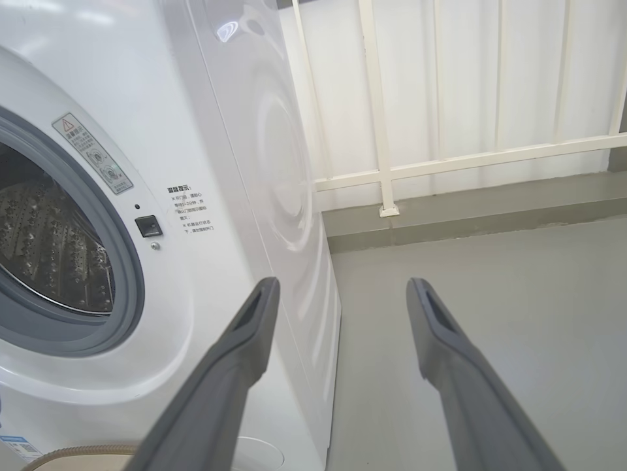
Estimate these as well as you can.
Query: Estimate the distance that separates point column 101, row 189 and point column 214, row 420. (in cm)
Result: ~33.7 centimetres
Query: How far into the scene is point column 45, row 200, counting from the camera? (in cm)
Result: ~66.2 centimetres
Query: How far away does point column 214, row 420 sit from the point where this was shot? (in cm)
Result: ~6.2 centimetres
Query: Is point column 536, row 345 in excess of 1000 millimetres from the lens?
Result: no
